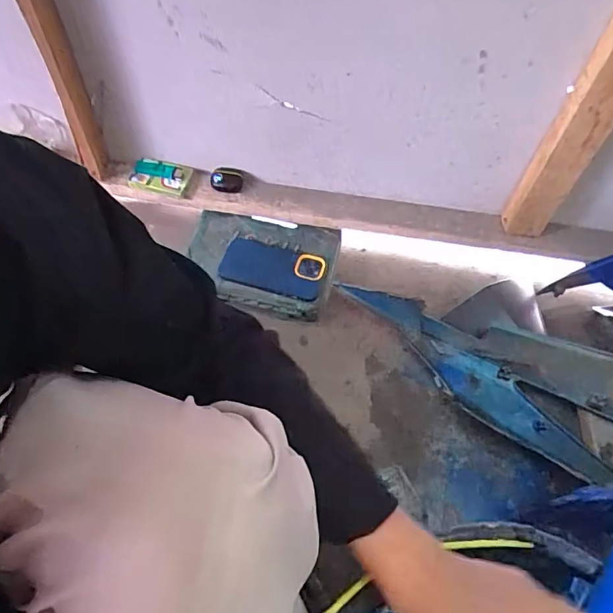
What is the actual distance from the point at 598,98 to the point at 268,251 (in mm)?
509

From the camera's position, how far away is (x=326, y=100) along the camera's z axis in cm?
68.2

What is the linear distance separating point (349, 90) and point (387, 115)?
0.08 meters

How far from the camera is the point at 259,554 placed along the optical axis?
20.8 cm

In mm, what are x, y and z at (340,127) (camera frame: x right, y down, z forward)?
(50, -264, 732)

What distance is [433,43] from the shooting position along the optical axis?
0.56m

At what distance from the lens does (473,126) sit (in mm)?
713

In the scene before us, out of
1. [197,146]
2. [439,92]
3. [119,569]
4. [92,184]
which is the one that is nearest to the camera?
[119,569]

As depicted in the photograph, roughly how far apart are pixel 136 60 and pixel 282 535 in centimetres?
74.4

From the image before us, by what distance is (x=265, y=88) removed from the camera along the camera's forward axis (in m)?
0.69

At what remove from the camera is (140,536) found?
7.72 inches

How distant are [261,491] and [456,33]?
1.783ft

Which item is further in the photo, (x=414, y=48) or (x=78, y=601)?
(x=414, y=48)

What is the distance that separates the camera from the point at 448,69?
0.62 meters

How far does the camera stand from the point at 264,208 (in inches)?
33.23

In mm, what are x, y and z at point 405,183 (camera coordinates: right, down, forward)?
(162, -203, 817)

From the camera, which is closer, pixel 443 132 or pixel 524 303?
pixel 443 132

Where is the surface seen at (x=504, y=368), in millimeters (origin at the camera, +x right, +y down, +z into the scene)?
(306, 95, 767)

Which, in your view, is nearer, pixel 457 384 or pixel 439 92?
pixel 439 92

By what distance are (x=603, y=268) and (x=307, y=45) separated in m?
0.54

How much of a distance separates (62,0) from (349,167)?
0.47 metres

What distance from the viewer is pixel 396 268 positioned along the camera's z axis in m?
0.90

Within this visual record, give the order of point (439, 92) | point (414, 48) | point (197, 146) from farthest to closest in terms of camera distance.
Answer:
point (197, 146) > point (439, 92) > point (414, 48)
